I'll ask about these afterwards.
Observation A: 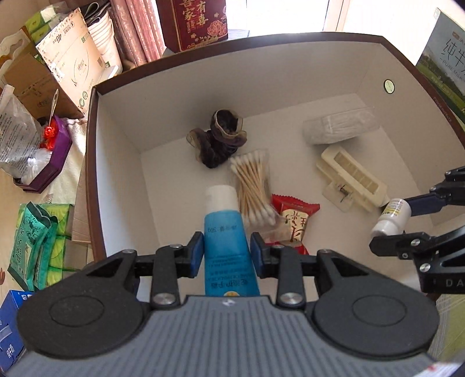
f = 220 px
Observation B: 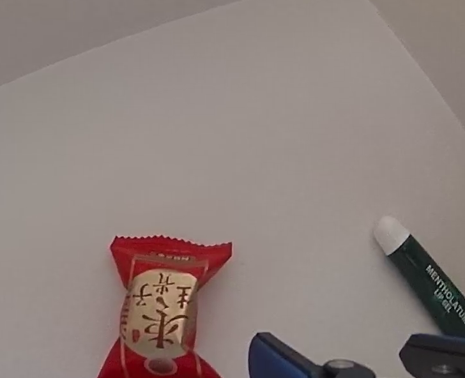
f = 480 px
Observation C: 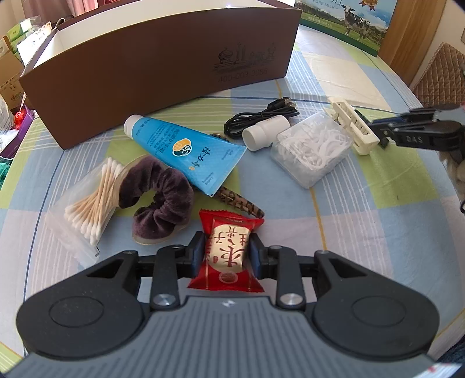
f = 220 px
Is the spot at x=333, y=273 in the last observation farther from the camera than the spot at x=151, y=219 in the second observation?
No.

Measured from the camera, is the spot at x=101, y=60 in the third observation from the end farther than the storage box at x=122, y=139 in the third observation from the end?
Yes.

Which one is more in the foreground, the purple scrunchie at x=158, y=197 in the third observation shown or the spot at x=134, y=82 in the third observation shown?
The purple scrunchie at x=158, y=197 in the third observation shown.

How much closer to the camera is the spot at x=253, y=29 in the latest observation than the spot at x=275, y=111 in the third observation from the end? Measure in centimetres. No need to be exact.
7 centimetres.

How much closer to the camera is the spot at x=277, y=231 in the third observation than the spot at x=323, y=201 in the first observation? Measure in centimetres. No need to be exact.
4 centimetres.

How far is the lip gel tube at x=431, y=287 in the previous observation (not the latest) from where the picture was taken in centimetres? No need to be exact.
Around 21 centimetres.

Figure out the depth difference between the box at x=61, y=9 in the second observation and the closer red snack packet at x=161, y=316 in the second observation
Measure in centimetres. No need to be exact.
Around 4 centimetres.

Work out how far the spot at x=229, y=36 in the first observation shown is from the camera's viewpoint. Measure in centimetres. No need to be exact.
Around 39 centimetres.

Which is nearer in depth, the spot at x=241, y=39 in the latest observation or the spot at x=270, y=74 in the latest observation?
The spot at x=241, y=39 in the latest observation.

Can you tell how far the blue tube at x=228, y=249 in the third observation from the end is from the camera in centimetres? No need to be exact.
Around 13 centimetres.

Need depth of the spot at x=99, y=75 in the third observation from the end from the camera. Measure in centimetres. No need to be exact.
Around 85 centimetres.

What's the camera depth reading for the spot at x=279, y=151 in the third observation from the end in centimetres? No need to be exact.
Around 24 centimetres.

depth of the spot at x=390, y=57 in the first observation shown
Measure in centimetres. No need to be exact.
Around 17 centimetres.

